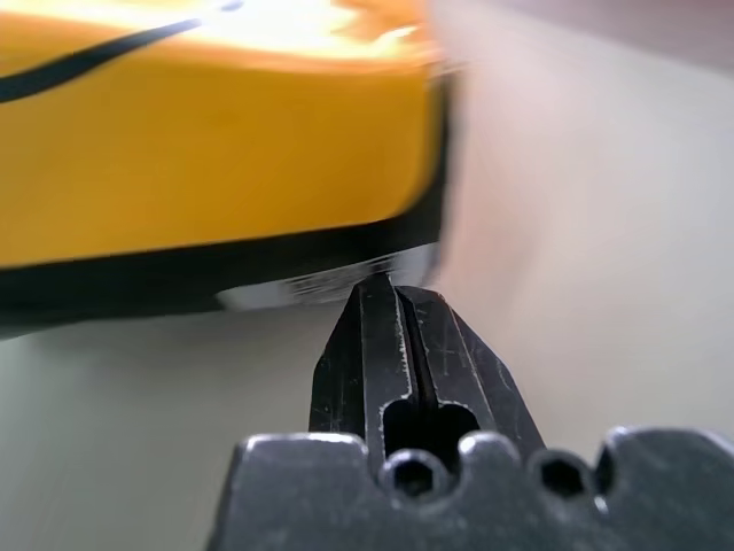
[request] Please tell me the depth of pixel (343, 366) as seen from the camera.
(1) 46.1 cm
(2) 6.8 cm
(3) 24.4 cm
(4) 12.9 cm
[reply] (2) 6.8 cm
[request] I need to know if pixel (479, 417) is closer than 2.7 cm to the camera.
(1) No
(2) Yes
[reply] (1) No
[request] What's the distance to pixel (481, 416) from the camera position?
(1) 3.6 cm
(2) 6.0 cm
(3) 10.1 cm
[reply] (2) 6.0 cm
[request] What's the camera's distance to pixel (375, 378)?
(1) 3.5 cm
(2) 20.8 cm
(3) 6.4 cm
(4) 11.5 cm
[reply] (3) 6.4 cm
[request] Work out how far pixel (462, 398) is from the camera's viewpoint.
(1) 9.3 cm
(2) 6.2 cm
(3) 4.2 cm
[reply] (2) 6.2 cm
